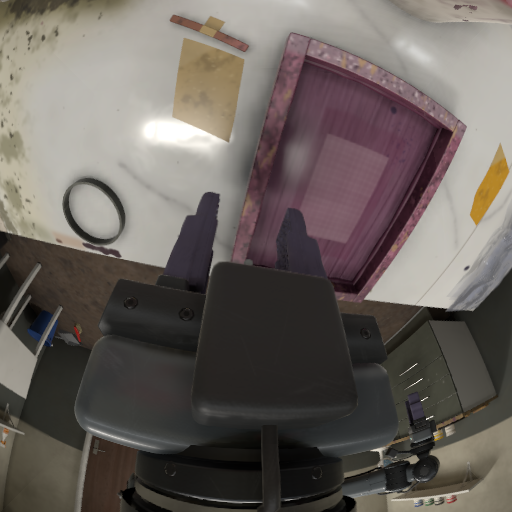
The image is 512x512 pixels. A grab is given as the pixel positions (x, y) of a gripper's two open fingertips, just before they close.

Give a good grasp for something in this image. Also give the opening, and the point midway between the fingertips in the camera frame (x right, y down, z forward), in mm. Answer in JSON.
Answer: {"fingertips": [[66, 180], [122, 241]], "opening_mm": 90, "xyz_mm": [-165, -45, 202]}

